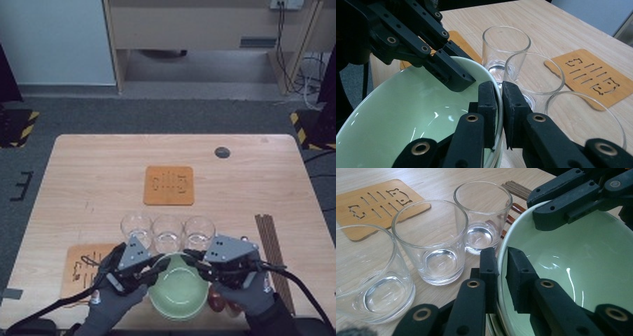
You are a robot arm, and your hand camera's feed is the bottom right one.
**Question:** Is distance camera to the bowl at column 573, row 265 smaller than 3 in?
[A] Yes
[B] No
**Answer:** B

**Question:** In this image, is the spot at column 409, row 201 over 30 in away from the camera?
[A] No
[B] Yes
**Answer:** A

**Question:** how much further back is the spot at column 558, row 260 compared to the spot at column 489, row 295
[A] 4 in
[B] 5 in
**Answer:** A

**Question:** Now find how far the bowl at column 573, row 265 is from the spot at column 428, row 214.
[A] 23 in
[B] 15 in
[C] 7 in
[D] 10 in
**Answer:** C

